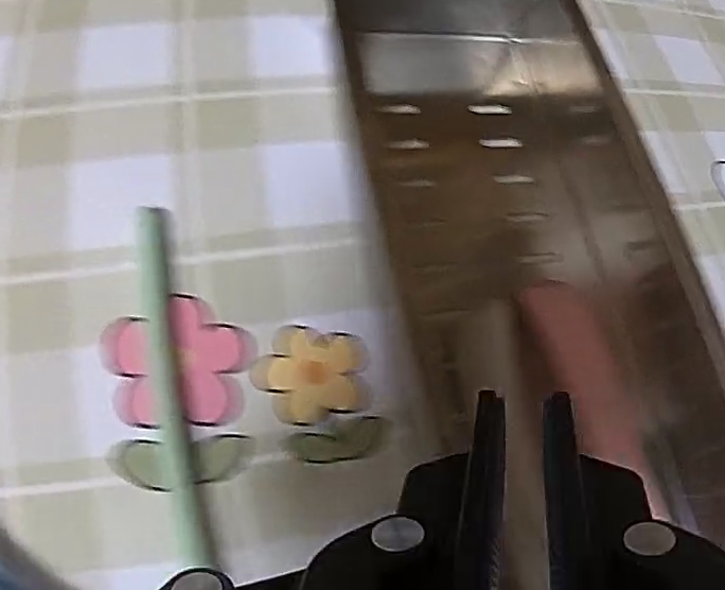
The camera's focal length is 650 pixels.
estimated depth of the point at column 322, row 230 (inches) ... 8.0
distance between the point at column 595, row 401 and the point at column 464, row 349 (inches) ... 1.7
the point at column 485, row 559 observed depth (inches) ... 3.1
the point at column 722, row 153 range from camera (inches) ... 10.1
the point at column 464, row 349-to-point at column 495, row 20 depth gap (inches) ... 1.9
distance camera to the point at column 249, row 369 (inches) ... 7.2
